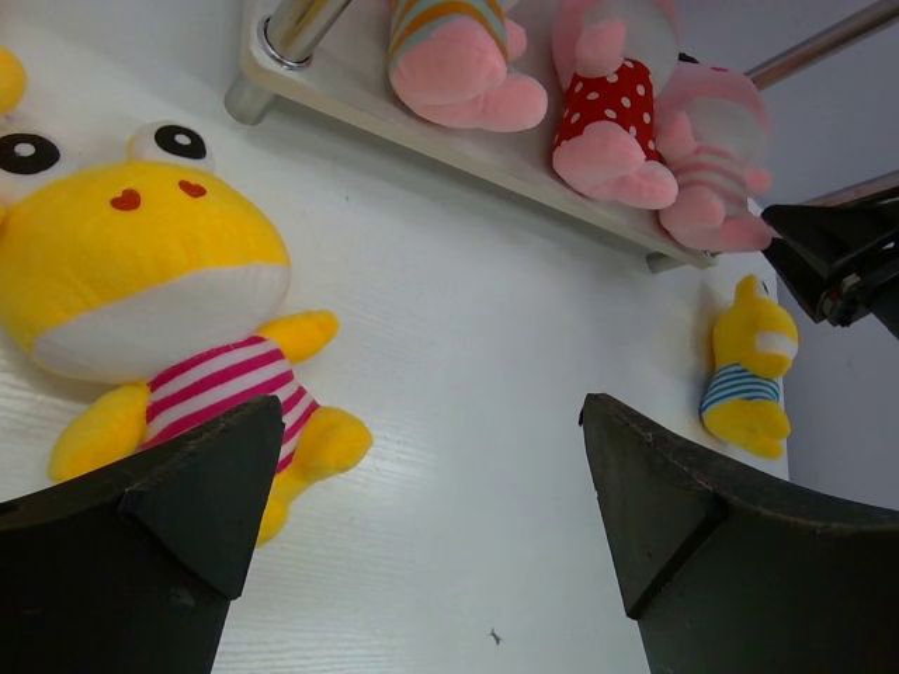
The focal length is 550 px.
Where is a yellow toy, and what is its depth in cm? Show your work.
Location: (756, 336)
Opposite edges: (741, 445), (766, 292)
Size in pixels = √((766 - 741)² + (445 - 292)²) = 155 px
Actual size ≈ 17.8 cm
Depth = focal length · actual size / size in pixels = 550 · 17.8 / 155 = 63.2 cm
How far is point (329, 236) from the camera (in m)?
0.359
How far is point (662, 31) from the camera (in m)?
0.389
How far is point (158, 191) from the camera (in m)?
0.223
